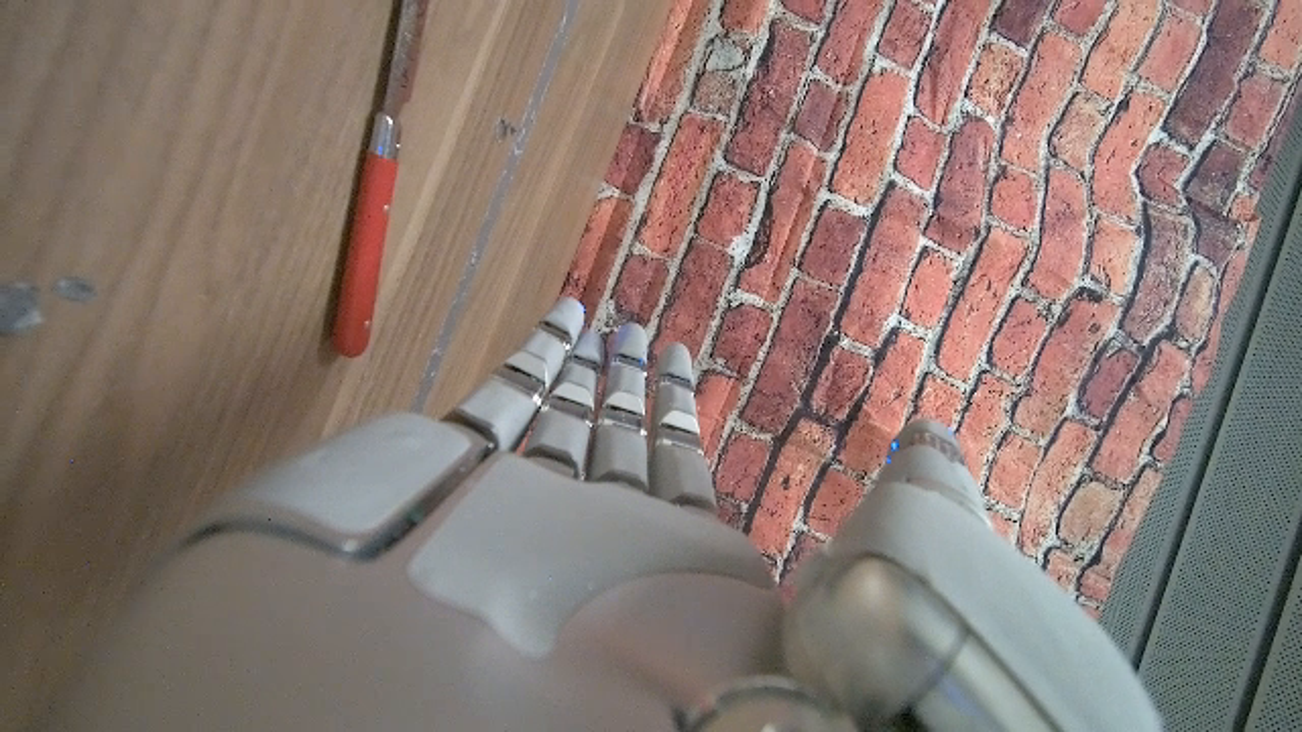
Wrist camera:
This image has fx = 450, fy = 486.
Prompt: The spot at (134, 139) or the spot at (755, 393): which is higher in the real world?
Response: It's the spot at (755, 393).

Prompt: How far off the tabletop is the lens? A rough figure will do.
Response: It's 14 centimetres up.

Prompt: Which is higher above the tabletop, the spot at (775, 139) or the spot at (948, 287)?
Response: The spot at (948, 287) is higher.

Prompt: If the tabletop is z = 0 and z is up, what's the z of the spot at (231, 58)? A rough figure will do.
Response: Its height is 0 centimetres.

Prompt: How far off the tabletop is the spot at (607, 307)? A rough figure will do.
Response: It's 6 centimetres up.

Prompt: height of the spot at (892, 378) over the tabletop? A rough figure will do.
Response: Its height is 43 centimetres.

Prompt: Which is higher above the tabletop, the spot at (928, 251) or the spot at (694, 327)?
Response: The spot at (928, 251) is higher.

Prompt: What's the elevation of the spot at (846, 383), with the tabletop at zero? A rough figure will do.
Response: Its height is 37 centimetres.

